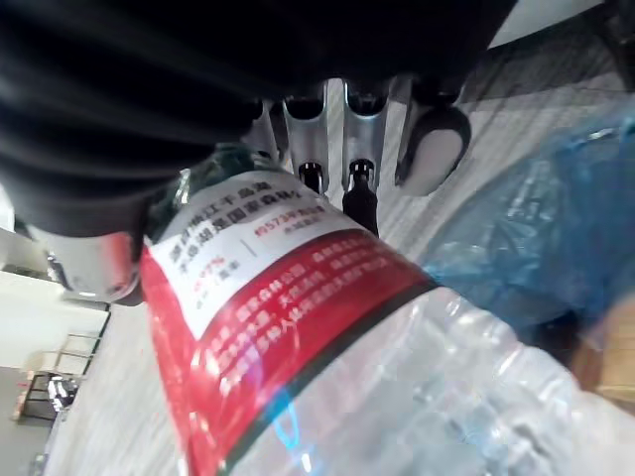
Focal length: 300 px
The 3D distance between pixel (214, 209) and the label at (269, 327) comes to three centimetres.
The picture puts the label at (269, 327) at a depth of six centimetres.
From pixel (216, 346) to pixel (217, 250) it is two centimetres.
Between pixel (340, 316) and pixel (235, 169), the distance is five centimetres.
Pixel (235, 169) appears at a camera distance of eight centimetres.
